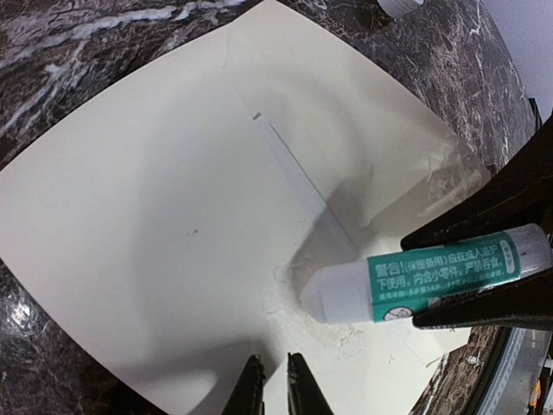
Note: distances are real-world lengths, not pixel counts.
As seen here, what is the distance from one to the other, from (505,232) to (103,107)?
130 mm

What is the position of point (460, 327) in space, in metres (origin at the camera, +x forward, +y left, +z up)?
(0.073, -0.059, -0.036)

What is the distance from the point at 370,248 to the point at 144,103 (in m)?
0.105

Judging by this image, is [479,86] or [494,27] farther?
[494,27]

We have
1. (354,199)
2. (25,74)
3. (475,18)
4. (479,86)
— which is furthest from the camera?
(475,18)

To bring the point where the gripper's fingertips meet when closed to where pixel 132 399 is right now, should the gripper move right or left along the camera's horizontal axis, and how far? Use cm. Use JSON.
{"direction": "left", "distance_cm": 4.7}

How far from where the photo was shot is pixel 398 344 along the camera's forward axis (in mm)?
131

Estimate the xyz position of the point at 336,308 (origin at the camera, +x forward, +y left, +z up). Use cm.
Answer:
(9.1, -2.2, -3.2)

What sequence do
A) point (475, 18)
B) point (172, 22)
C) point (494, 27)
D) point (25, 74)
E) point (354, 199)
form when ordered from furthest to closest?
point (494, 27)
point (475, 18)
point (354, 199)
point (172, 22)
point (25, 74)

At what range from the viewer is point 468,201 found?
0.079 meters

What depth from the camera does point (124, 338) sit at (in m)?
0.076

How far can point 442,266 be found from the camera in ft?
0.260

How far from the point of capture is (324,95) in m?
0.117

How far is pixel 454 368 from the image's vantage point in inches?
6.62

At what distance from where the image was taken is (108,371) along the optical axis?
0.239 ft

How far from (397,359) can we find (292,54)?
0.508 feet

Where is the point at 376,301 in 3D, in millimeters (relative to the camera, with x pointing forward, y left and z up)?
(85, -33, -29)

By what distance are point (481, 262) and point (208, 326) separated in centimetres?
8.8

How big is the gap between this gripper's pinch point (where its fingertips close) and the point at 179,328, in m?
0.036

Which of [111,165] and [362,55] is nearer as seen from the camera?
[111,165]

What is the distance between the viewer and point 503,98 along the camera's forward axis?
258mm

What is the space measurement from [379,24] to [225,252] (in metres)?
0.155

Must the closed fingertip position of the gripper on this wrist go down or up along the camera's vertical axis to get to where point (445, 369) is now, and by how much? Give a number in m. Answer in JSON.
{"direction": "down", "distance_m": 0.058}

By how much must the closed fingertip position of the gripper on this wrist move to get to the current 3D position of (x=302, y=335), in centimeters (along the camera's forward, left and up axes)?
(1.2, -1.0, 0.6)

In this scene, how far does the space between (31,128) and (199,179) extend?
0.057 metres

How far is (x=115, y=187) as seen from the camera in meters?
0.079

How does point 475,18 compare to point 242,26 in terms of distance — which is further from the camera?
point 475,18
